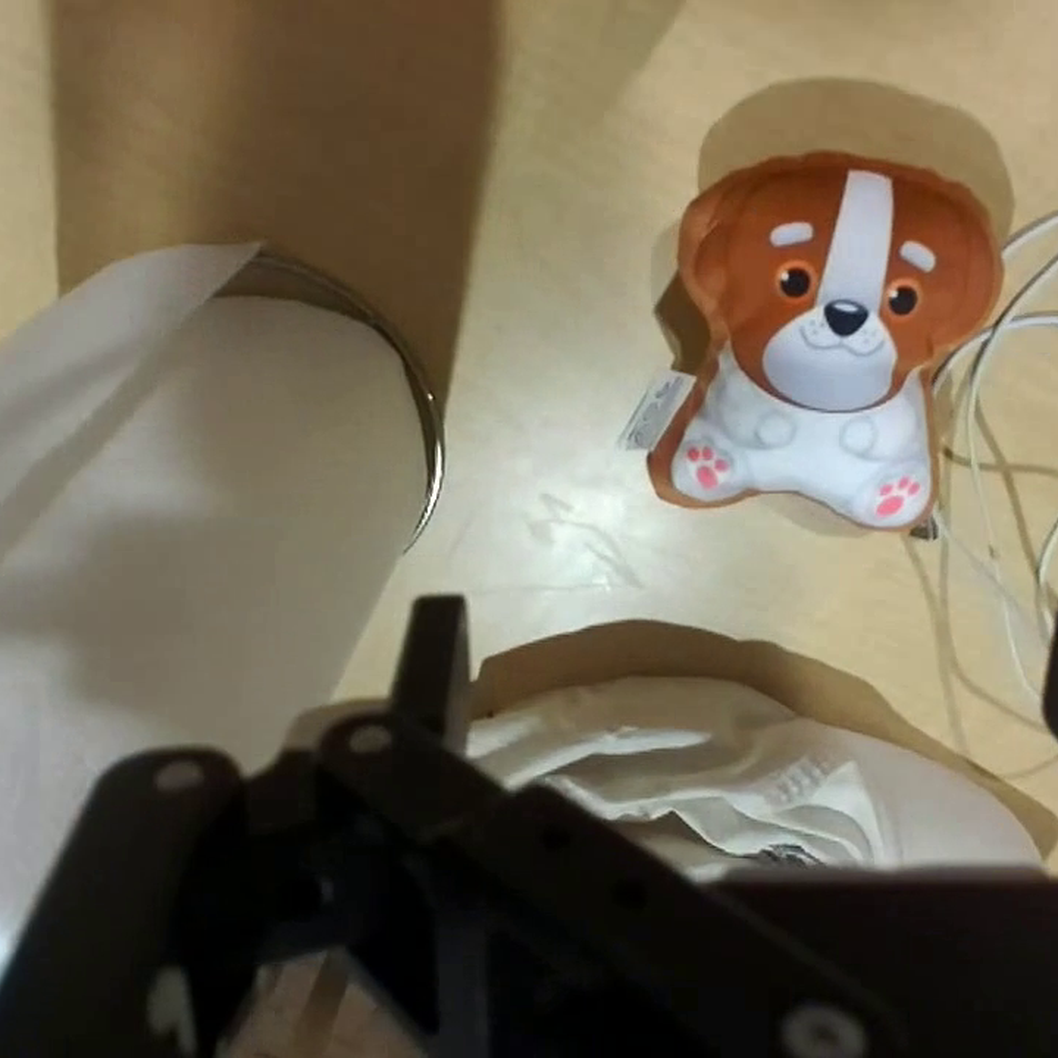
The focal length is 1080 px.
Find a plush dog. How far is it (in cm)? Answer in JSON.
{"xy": [841, 259], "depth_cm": 33.4}
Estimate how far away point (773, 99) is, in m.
0.37
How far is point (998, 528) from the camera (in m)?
0.43
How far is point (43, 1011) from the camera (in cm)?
7.9
